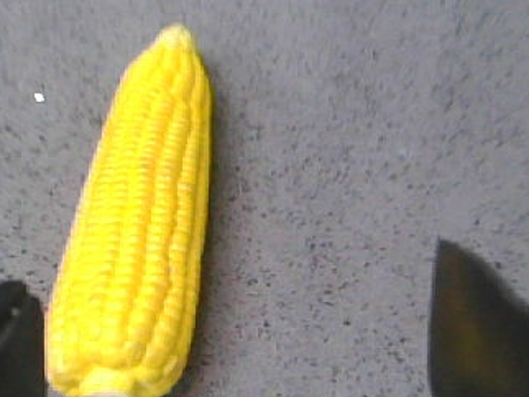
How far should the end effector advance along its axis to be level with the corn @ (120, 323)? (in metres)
0.12 m.
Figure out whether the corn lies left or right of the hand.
Left.
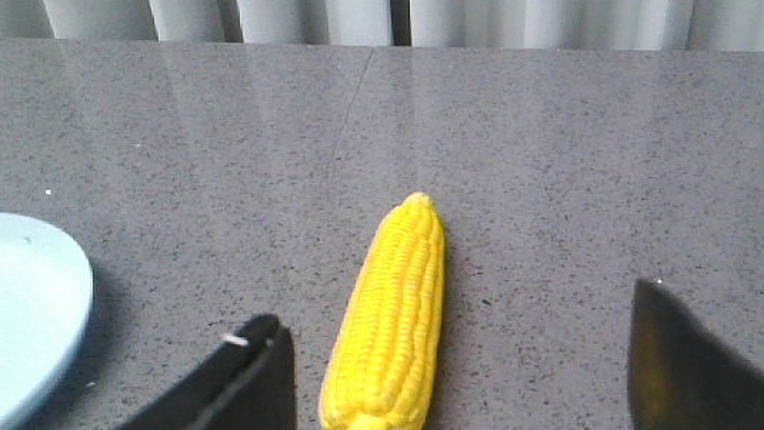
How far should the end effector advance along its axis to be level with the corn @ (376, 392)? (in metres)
0.15 m.
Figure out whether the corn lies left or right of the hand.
Left.
